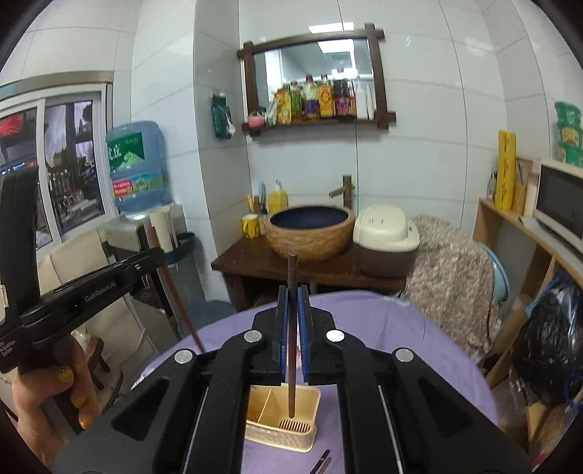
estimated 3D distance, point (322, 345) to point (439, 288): 75.3 cm
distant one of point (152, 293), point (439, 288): Point (152, 293)
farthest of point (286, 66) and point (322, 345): Point (286, 66)
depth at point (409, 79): 77.5 cm
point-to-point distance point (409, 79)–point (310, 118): 54.6 cm
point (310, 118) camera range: 93.7 cm
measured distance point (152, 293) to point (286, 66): 131.5 cm
